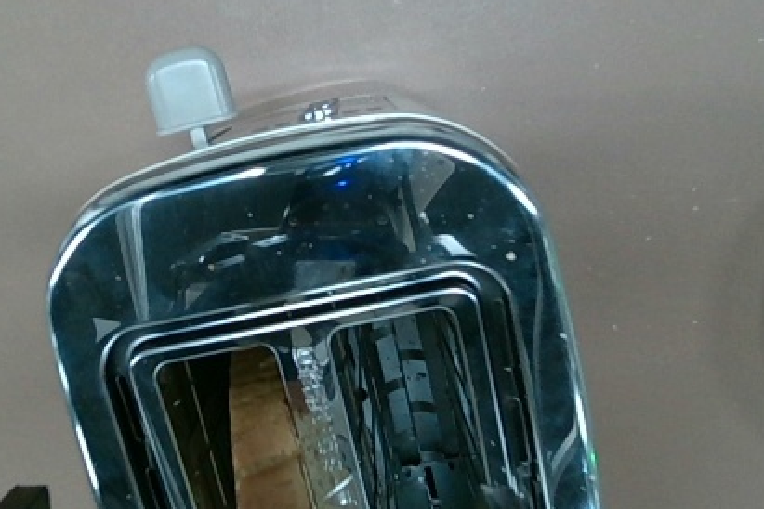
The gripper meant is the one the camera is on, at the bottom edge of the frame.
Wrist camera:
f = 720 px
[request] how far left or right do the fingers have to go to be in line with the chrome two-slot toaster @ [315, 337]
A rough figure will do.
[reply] right: 11 millimeters
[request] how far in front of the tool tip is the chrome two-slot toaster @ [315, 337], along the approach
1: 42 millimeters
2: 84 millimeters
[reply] 1
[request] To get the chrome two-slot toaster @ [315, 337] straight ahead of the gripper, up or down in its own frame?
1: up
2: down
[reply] 1
